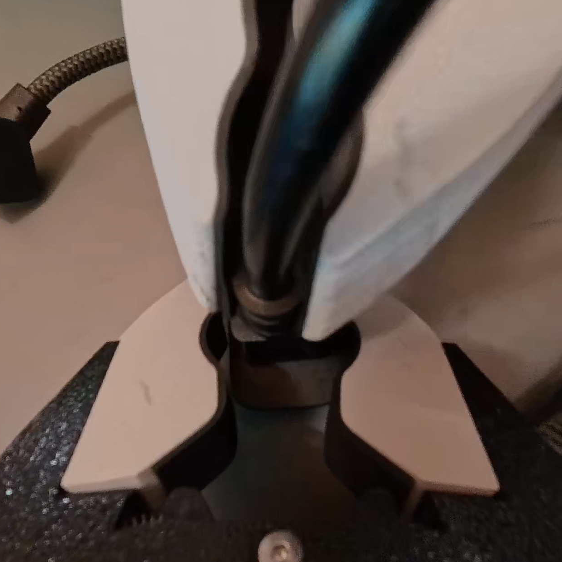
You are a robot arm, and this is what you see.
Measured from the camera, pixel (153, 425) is 0.069 m away.
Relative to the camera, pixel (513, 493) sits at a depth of 0.058 m.
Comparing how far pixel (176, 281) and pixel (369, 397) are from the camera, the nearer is pixel (369, 397).
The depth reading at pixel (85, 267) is 0.161 m.
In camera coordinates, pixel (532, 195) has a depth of 0.163 m.
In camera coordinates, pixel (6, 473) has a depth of 0.061 m.
